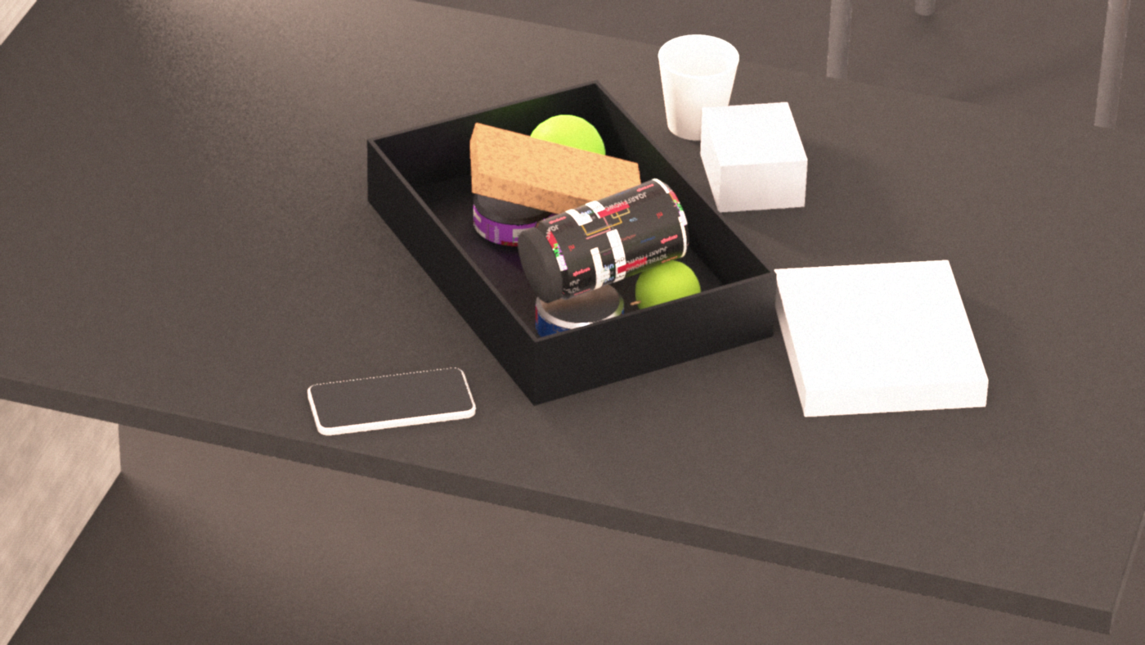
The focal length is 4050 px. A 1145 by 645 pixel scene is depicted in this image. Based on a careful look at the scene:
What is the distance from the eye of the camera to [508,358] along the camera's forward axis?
152.43 inches

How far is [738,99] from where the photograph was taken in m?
4.281

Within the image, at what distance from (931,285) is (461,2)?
202.9 centimetres

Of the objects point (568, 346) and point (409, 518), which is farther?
point (409, 518)

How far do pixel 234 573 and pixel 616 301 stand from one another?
1057 mm

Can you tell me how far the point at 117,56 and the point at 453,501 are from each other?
2.834 ft

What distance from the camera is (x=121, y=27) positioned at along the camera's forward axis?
14.346 ft

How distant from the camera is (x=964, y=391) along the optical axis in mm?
3842

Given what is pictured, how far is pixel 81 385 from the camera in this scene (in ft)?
12.650

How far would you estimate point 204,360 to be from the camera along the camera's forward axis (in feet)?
12.766

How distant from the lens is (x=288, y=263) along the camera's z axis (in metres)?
4.023

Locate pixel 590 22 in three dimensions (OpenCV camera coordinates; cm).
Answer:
(2.5, -43.2, 583.7)

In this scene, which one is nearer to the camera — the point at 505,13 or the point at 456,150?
the point at 456,150

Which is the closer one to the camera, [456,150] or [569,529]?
[456,150]

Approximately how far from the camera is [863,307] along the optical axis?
392.8cm

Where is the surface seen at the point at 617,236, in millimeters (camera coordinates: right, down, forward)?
(43, -81, 3859)

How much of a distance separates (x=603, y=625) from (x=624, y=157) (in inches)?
31.79
